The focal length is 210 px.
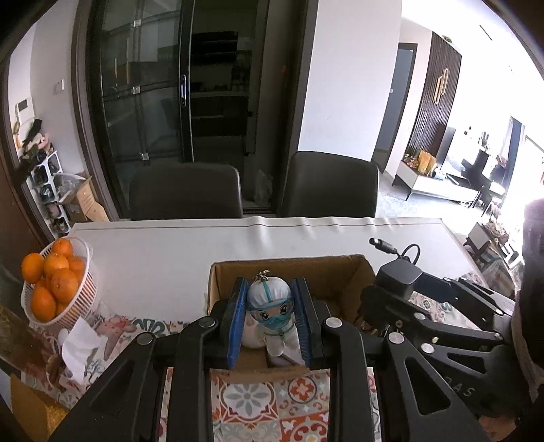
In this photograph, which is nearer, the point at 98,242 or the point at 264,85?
the point at 98,242

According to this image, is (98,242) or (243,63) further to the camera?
(243,63)

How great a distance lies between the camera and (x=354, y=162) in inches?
28.78

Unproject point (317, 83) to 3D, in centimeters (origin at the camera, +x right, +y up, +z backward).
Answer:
(29.0, 89.1, -100.5)

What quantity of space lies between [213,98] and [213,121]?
1.231ft

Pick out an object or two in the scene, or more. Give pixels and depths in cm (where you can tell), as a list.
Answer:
- small white-and-blue doll keychain (270, 311): 10.5 cm
- tissue pack (78, 350)
- open cardboard box (218, 282)

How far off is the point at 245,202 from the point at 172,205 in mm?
1280

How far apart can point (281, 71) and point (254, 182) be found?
3.054 feet

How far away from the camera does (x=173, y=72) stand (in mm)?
914

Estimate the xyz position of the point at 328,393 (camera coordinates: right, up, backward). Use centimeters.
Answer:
(10.2, -28.1, -27.2)

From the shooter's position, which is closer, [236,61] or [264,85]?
[264,85]

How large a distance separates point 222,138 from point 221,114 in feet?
1.256

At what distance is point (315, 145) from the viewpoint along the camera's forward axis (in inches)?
51.64

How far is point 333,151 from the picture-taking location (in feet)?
4.452

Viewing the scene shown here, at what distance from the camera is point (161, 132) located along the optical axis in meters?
1.182

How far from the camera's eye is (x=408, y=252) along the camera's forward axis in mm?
540

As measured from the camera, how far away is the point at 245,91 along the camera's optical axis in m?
2.580

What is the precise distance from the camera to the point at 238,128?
2.896 meters
